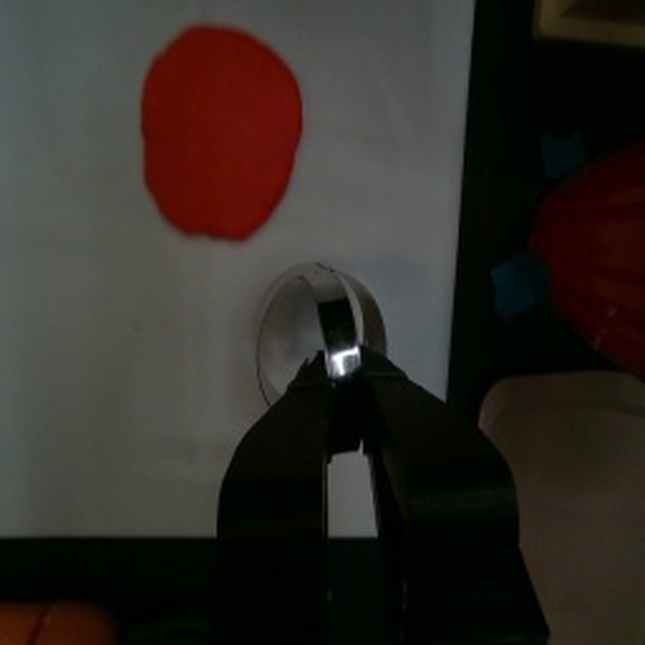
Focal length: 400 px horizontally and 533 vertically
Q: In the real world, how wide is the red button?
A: Not in view
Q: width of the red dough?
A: Around 80 mm
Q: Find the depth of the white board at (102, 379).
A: Around 210 mm
